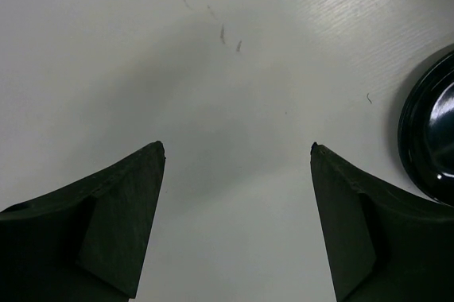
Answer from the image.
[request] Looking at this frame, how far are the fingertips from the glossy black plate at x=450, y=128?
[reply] 8.3in
